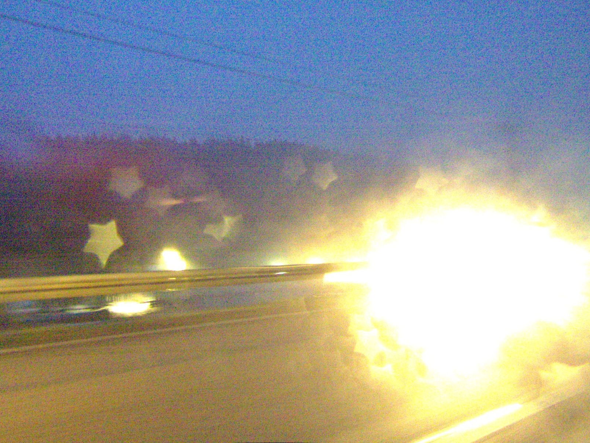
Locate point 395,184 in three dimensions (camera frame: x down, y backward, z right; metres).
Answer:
(-0.97, -10.03, 2.72)

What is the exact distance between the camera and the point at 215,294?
26.0 metres

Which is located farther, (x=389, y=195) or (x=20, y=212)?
(x=20, y=212)

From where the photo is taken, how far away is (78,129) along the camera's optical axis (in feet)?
66.0

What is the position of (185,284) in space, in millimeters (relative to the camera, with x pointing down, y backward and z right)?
(1011, -5987, -1836)

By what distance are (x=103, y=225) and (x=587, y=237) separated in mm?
23010

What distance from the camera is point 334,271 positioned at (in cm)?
778

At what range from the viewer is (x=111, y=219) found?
21746mm

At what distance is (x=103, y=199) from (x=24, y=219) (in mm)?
6470

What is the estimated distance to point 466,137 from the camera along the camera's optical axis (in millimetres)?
9208

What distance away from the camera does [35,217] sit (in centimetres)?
2153

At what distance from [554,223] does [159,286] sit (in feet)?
21.8

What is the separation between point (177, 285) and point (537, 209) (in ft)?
19.6

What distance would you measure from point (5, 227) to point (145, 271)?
1890cm

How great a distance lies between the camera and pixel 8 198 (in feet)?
66.6

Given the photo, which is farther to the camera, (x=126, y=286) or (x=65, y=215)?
(x=65, y=215)

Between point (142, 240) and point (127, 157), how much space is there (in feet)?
19.8

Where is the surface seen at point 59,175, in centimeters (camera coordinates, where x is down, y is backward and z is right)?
(-279, -2257, -1507)

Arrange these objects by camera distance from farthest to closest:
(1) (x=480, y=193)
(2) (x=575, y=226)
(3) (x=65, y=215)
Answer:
(3) (x=65, y=215)
(1) (x=480, y=193)
(2) (x=575, y=226)

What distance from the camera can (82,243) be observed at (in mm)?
23513

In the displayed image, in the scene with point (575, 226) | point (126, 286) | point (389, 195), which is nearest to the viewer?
point (126, 286)

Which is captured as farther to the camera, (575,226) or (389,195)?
(389,195)

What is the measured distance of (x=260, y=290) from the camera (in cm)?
2766
